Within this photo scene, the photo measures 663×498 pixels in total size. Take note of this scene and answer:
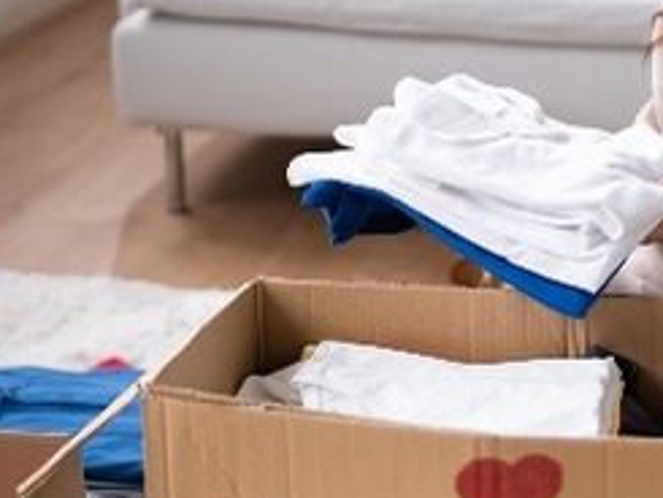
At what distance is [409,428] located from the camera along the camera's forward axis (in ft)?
5.11

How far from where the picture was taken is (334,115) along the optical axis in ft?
9.80

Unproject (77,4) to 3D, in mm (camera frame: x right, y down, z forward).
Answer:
(-520, -505, 4523)

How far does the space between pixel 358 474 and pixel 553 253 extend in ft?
0.82

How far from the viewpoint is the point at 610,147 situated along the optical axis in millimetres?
1774

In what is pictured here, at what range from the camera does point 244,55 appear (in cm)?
300

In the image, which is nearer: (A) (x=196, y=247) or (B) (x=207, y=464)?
(B) (x=207, y=464)

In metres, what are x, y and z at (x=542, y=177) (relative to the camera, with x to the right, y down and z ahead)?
(0.17, -0.06, 1.74)

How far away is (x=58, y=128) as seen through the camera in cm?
361

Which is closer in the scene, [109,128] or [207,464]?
[207,464]

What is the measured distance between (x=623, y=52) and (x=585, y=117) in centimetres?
11

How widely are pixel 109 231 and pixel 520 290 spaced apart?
143 centimetres

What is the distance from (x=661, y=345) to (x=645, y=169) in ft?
0.49

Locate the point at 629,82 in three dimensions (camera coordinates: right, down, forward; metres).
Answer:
(0.40, -0.22, 2.87)

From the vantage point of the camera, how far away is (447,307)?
72.1 inches

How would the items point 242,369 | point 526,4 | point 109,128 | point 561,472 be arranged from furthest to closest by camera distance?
1. point 109,128
2. point 526,4
3. point 242,369
4. point 561,472

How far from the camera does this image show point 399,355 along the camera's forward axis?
181 centimetres

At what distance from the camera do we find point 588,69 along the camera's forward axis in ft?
9.47

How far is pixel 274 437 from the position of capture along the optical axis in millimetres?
1597

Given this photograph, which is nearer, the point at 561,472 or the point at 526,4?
the point at 561,472

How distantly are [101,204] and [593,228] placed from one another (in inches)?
63.4

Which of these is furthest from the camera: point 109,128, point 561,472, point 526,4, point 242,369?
point 109,128

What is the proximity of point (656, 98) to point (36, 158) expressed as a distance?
1.62m
